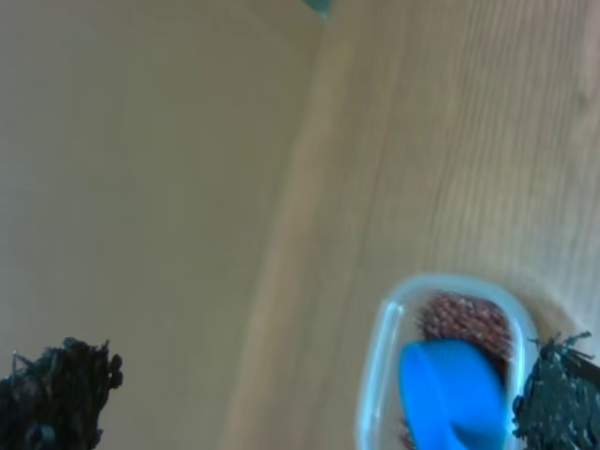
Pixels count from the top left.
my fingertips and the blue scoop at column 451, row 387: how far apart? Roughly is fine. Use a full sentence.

The gap from the gripper tips to the blue scoop at column 451, row 387 is around 21cm.

